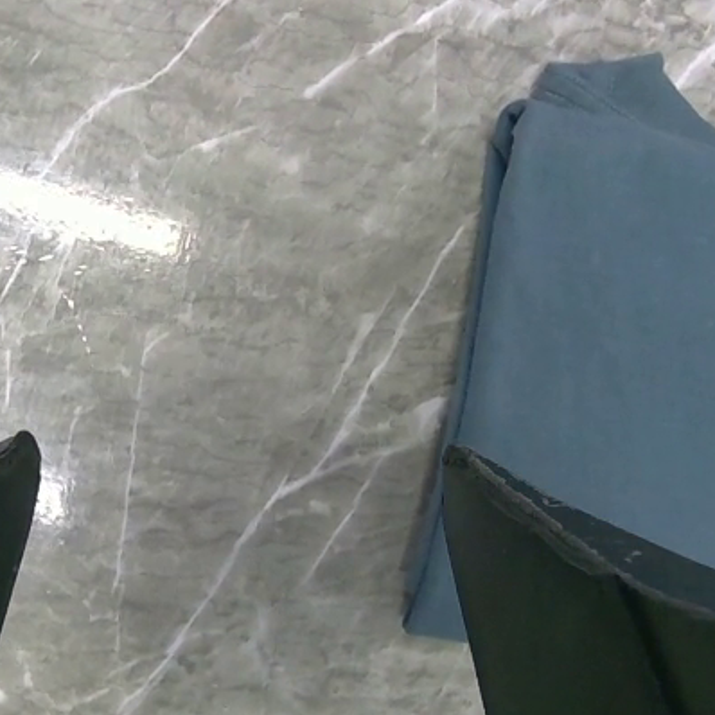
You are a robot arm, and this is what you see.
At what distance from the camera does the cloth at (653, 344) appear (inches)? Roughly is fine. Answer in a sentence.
The z-distance from the camera to the cloth at (653, 344) is 11 inches.
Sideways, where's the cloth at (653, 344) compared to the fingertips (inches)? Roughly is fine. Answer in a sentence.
The arm's lateral step to align the jaws with the cloth at (653, 344) is 6 inches right.
